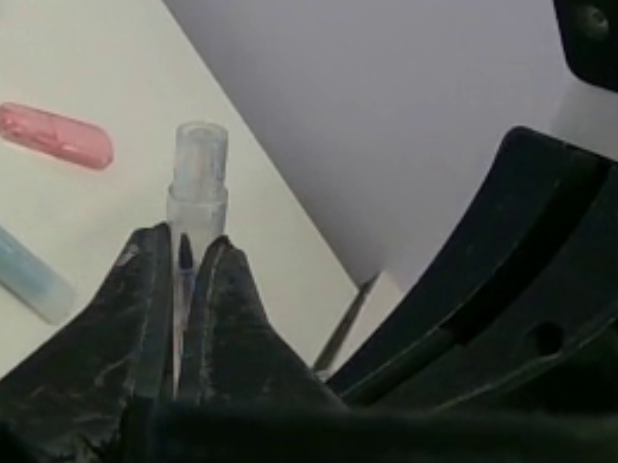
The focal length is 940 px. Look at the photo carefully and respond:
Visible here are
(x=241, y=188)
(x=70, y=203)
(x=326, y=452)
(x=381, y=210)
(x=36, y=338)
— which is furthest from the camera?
(x=381, y=210)

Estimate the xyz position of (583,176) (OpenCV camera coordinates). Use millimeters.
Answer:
(62, -13, 218)

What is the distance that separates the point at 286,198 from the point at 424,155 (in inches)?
4.70

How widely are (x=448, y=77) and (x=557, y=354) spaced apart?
58.1 cm

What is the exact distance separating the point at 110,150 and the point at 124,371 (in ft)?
1.608

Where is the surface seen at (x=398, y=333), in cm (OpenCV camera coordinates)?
(1.9, 2.2, 21.0)

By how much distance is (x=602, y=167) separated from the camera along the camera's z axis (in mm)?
219

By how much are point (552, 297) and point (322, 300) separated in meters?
0.535

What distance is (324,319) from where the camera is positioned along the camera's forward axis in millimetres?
719

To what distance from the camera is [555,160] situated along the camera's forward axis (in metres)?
0.220

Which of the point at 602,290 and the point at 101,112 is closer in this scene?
the point at 602,290

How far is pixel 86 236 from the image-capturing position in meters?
0.527

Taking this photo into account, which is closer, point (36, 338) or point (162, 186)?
point (36, 338)

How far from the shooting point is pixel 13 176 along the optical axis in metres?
0.498

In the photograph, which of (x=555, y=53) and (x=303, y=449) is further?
(x=555, y=53)

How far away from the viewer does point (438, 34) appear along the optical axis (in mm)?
743

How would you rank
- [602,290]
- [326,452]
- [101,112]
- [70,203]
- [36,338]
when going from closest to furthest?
1. [326,452]
2. [602,290]
3. [36,338]
4. [70,203]
5. [101,112]

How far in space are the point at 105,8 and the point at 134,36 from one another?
3.0 centimetres

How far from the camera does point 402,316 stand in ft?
0.699

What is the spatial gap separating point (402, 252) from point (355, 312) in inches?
3.40

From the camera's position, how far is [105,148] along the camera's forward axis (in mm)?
562

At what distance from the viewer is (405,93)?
2.515ft

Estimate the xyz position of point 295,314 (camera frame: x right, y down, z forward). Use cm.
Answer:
(-1.1, 5.9, 68.6)
